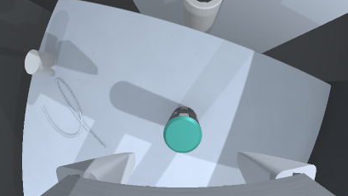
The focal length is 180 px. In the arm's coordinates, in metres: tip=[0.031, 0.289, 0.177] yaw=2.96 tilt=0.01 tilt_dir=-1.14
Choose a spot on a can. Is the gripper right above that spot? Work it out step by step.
Can: at (183, 130)
Spot straight below the gripper: (186, 133)
Gap right in the image ≈ -0.005 m
Gap up in the image ≈ 0.003 m
Image right, in the arm's axes = (cos(yaw), sin(yaw)) = (cos(2.96), sin(2.96)) = (-0.984, 0.181)
Image up, in the arm's axes = (-sin(yaw), cos(yaw)) = (-0.181, -0.984)
Move = gap right · image right + gap up · image up = -0.005 · (-0.984, 0.181) + 0.003 · (-0.181, -0.984) = (0.004, -0.004) m
Target = tip + move = (0.031, 0.289) + (0.004, -0.004) = (0.035, 0.285) m
Length of the move = √(0.004² + (-0.004)²) = 0.006 m
Lined up (within 0.02 m)? 0.006 < 0.02, so yes
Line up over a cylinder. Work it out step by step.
Cylinder: at (40, 63)
Spot straight below the gripper: (186, 133)
Gap right in the image ≈ -0.322 m
Gap up in the image ≈ 0.113 m
Image right, in the arm's axes = (cos(yaw), sin(yaw)) = (cos(2.96), sin(2.96)) = (-0.984, 0.181)
Image up, in the arm's axes = (-sin(yaw), cos(yaw)) = (-0.181, -0.984)
Move = gap right · image right + gap up · image up = -0.322 · (-0.984, 0.181) + 0.113 · (-0.181, -0.984) = (0.296, -0.169) m
Target = tip + move = (0.031, 0.289) + (0.296, -0.169) = (0.327, 0.120) m
Length of the move = √(0.296² + (-0.169)²) = 0.341 m
Already lined up (within 0.02 m)? 0.341 ≥ 0.02, so no
